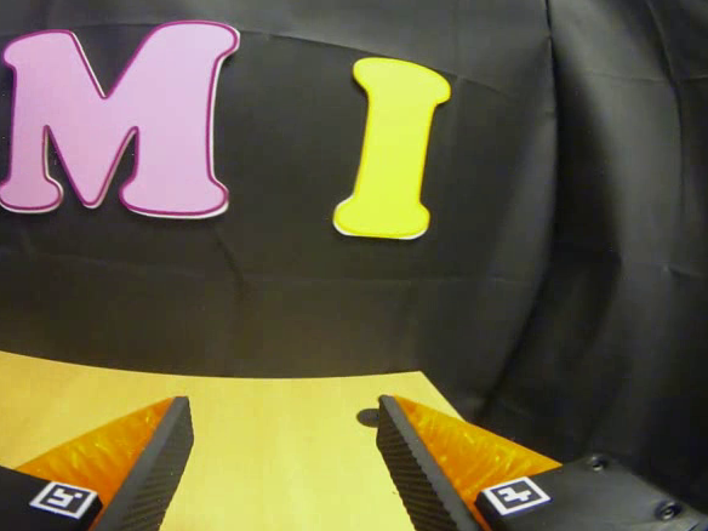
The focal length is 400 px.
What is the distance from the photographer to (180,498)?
1.081 ft

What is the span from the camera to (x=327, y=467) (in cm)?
43.2

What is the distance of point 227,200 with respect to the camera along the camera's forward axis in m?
0.489

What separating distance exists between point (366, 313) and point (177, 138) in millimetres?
420

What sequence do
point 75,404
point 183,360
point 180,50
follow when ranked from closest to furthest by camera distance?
point 180,50 → point 75,404 → point 183,360

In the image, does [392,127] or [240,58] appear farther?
[392,127]

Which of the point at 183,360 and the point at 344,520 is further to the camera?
the point at 183,360

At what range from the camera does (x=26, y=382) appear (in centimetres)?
45.2

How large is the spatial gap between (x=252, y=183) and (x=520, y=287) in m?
0.555

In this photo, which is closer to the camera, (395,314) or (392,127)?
(392,127)

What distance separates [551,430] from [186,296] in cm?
73.9

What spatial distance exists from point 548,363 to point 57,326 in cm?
90.1

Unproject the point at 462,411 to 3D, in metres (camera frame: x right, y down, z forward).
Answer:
(0.265, 0.377, 0.810)

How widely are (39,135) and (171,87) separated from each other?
0.205 metres

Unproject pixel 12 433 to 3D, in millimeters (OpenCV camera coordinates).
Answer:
(-451, 287, 328)

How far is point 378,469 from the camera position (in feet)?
1.426

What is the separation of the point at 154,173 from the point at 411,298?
18.06 inches

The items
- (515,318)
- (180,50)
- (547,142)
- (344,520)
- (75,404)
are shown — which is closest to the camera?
(344,520)

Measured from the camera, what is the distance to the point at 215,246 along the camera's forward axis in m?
0.512

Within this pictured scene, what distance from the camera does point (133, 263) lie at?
1.590 ft

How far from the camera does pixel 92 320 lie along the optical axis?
0.502 metres

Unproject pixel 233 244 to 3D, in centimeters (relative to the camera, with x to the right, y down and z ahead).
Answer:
(-16.8, -3.3, 51.9)

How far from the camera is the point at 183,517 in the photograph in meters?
0.302
